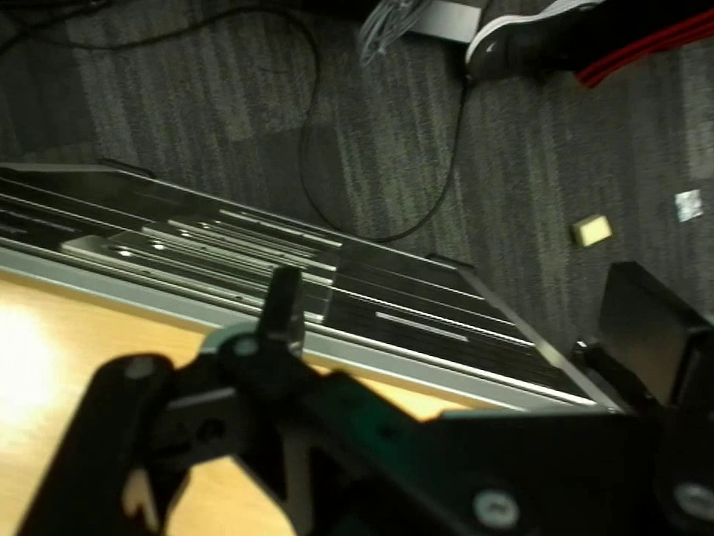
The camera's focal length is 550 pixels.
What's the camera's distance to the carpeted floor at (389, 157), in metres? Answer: 1.21 m, roughly.
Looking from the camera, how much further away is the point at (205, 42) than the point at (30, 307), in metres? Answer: by 0.74 m
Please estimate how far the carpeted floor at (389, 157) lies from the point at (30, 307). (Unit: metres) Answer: Approximately 0.88 m.
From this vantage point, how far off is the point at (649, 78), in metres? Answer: Maybe 1.18 m.
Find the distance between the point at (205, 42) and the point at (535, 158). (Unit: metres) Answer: It's about 0.77 m.
